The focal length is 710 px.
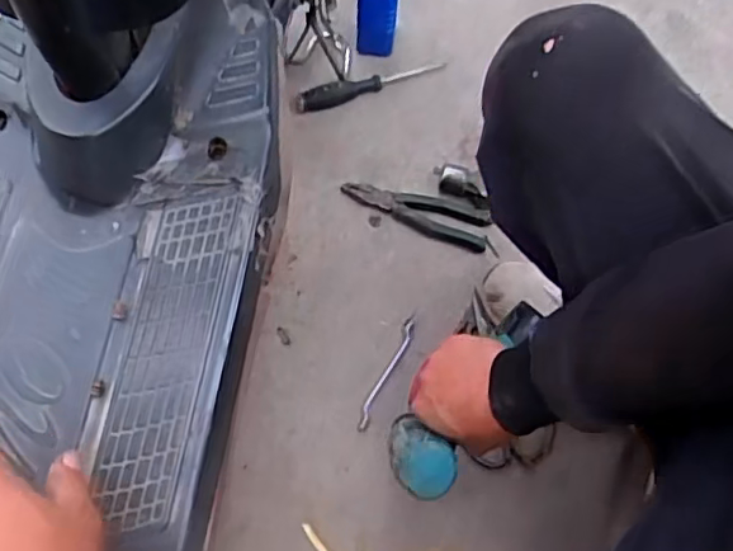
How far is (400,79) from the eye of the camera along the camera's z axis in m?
0.946

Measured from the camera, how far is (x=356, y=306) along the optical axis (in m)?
0.836

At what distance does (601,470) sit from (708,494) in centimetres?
28.8

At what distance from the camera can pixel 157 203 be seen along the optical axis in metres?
0.530

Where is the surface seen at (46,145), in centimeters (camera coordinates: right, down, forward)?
(-23.1, -9.4, 51.2)

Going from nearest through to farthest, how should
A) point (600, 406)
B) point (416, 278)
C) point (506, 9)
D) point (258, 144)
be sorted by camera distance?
point (600, 406), point (258, 144), point (416, 278), point (506, 9)

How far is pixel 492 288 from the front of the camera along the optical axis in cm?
80.6

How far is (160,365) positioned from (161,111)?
0.185 m

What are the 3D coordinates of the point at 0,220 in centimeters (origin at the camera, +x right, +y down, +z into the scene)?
(-27.2, -4.1, 52.8)

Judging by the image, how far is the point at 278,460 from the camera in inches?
30.43

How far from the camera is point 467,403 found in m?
0.558

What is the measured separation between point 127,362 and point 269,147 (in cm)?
18.7

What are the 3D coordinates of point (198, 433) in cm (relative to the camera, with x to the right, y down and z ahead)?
(-11.4, 10.7, 48.2)

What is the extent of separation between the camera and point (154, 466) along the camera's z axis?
46.4 centimetres

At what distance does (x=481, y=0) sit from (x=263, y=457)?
0.687m

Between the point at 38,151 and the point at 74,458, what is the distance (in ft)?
0.806

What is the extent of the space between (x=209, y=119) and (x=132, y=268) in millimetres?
127

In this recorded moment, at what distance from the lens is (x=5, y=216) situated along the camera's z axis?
1.735 feet

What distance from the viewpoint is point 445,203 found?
2.867 ft

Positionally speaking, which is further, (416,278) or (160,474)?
(416,278)

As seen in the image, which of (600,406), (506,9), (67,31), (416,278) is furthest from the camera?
(506,9)

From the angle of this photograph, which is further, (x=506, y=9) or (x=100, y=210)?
(x=506, y=9)

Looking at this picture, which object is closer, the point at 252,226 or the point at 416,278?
the point at 252,226
